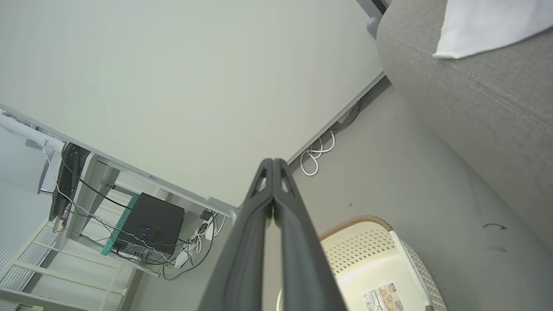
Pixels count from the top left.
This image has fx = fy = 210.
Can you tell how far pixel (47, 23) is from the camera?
roughly 0.528 m
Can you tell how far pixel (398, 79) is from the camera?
roughly 0.355 m
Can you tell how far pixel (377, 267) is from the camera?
roughly 0.476 m
